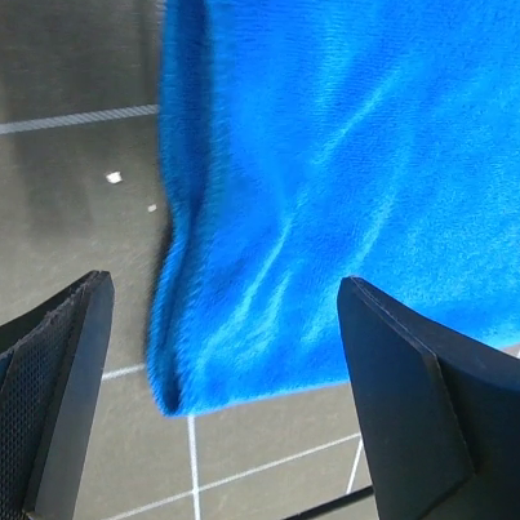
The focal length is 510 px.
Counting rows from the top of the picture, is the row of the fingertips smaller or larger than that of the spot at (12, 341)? The row number is smaller for the fingertips.
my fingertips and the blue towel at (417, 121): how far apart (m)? About 0.086 m straight-line.
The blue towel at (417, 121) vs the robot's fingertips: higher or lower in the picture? The blue towel at (417, 121) is higher in the picture.
